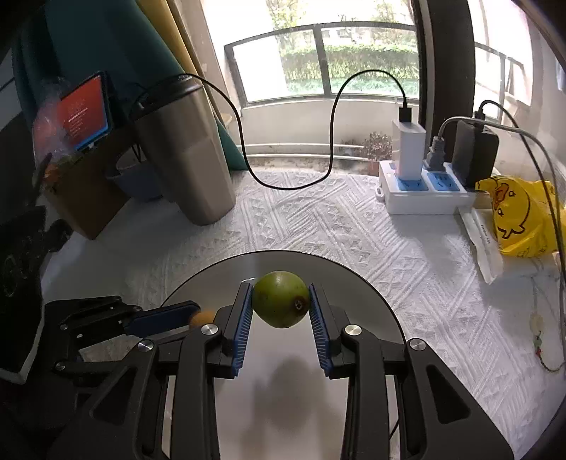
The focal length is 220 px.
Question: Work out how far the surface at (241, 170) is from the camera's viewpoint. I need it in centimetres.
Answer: 33.2

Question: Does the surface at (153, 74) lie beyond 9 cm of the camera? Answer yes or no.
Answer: Yes.

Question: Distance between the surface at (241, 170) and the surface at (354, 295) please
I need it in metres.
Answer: 0.265

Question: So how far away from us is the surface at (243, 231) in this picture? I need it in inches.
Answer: 9.3

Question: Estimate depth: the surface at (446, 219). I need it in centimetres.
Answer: 18.2

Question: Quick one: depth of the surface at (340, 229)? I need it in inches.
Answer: 8.2

